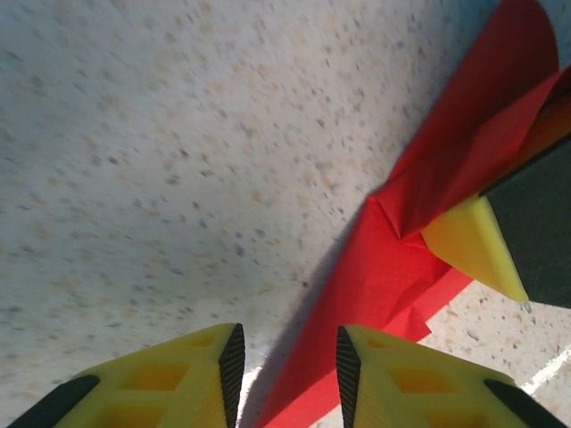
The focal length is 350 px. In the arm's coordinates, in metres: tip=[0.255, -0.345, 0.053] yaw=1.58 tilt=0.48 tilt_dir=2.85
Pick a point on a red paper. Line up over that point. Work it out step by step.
Red paper: pixel (387, 285)
Where the gripper would land: (276, 304)
Offset right in the picture ~ 0.041 m
Offset up in the picture ~ 0.007 m
Picture right, in the arm's axes = (cos(yaw), sin(yaw)) = (cos(1.58), sin(1.58)) = (-0.009, 1.000)
Picture up, in the arm's axes = (-sin(yaw), cos(yaw)) = (-1.000, -0.009)
Move = offset right * picture right + offset up * picture up = 0.041 * (-0.009, 1.000) + 0.007 * (-1.000, -0.009) = (-0.007, 0.041) m
New position = tip + move = (0.255, -0.345) + (-0.007, 0.041) = (0.248, -0.304) m
Length of the move = sqrt((-0.007)**2 + 0.041**2) = 0.042 m
Already lined up (within 0.02 m)? 0.042 >= 0.02, so no
